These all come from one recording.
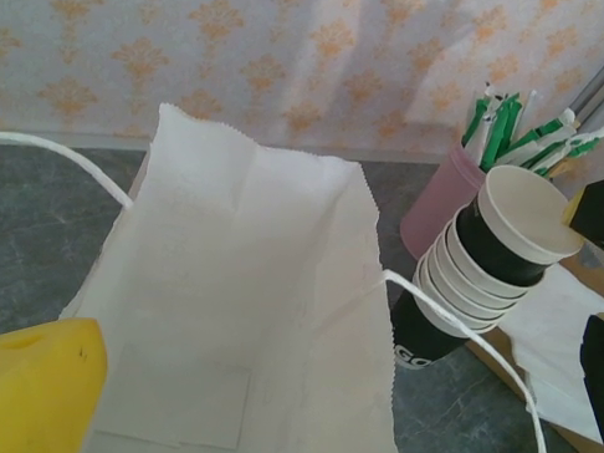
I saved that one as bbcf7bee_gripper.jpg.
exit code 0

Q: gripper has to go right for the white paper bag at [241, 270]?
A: no
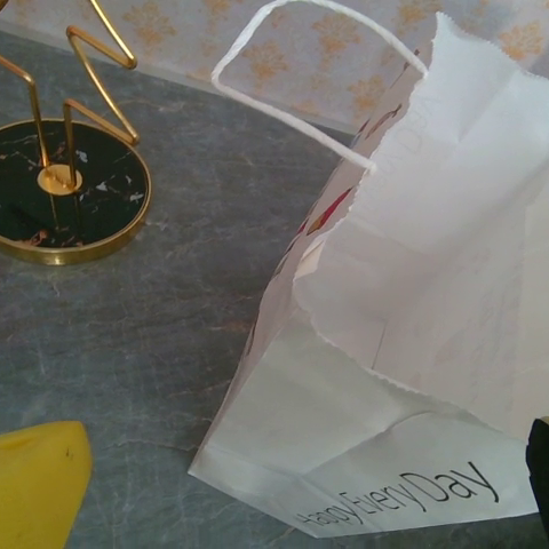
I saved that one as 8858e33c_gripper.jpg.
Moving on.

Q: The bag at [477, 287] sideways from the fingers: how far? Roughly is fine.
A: right 0.11 m
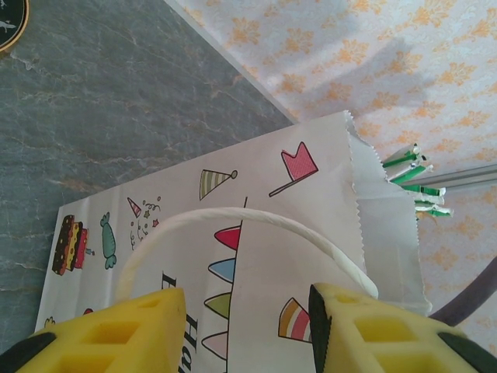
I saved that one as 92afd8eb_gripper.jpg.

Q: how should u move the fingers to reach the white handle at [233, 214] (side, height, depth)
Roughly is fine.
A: left 0.01 m, then up 0.01 m, then forward 0.03 m
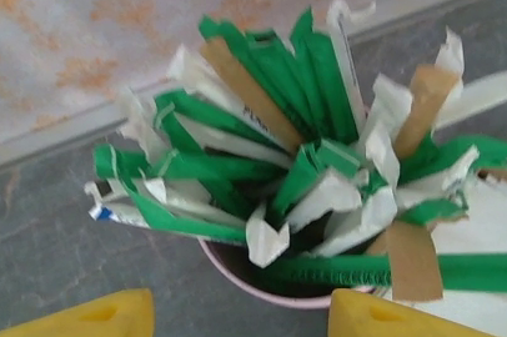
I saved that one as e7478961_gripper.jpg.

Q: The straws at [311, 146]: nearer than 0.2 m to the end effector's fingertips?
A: yes
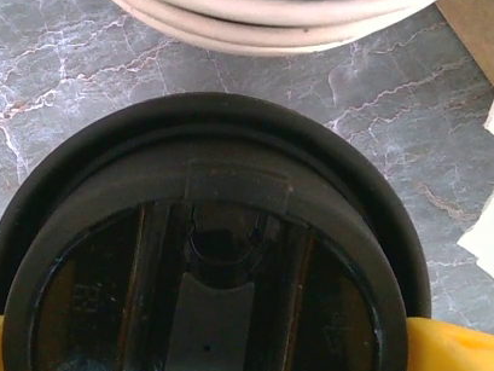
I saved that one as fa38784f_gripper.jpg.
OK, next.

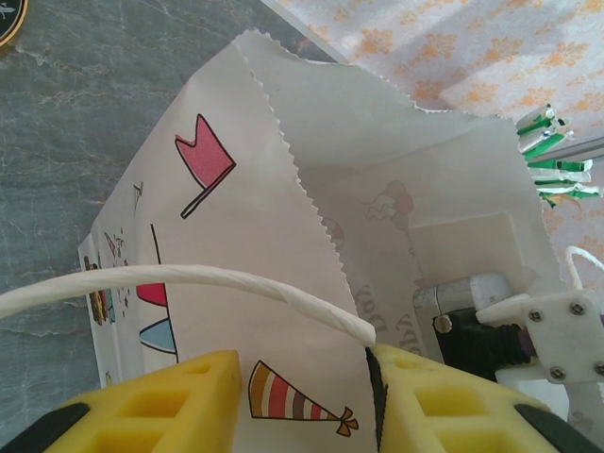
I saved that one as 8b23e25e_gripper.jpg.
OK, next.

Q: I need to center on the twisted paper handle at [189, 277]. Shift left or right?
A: left
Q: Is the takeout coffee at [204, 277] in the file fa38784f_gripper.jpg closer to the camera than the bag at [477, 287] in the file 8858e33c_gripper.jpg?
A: yes
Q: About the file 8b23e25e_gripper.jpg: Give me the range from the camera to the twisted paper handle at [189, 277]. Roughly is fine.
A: approx. 0.09 m
